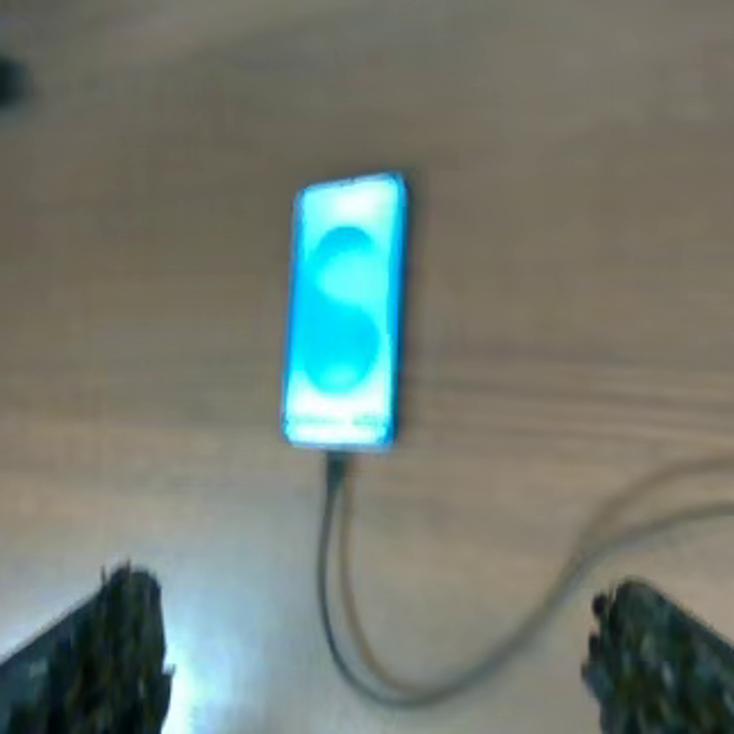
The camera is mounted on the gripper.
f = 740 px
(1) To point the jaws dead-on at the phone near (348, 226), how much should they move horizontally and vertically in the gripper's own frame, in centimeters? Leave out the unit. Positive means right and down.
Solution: (-2.8, 5.0)
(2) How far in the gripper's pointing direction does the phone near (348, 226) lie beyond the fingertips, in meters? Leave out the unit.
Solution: 0.359
